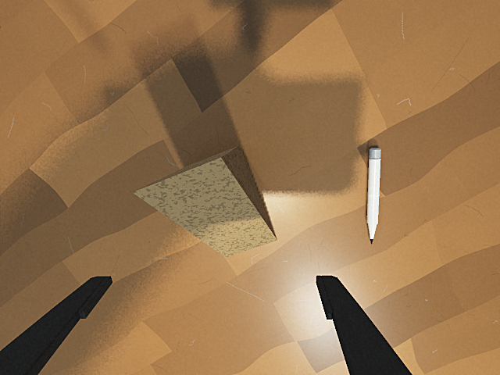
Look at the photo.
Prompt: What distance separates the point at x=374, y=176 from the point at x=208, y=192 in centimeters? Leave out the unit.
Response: 14.5

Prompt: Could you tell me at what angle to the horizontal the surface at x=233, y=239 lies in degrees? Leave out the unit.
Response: 45

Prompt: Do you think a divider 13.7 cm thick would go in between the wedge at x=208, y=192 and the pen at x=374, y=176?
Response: no

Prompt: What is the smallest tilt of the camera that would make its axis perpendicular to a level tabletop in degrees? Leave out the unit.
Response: 14

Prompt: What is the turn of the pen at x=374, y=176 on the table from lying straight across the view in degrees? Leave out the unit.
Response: 86

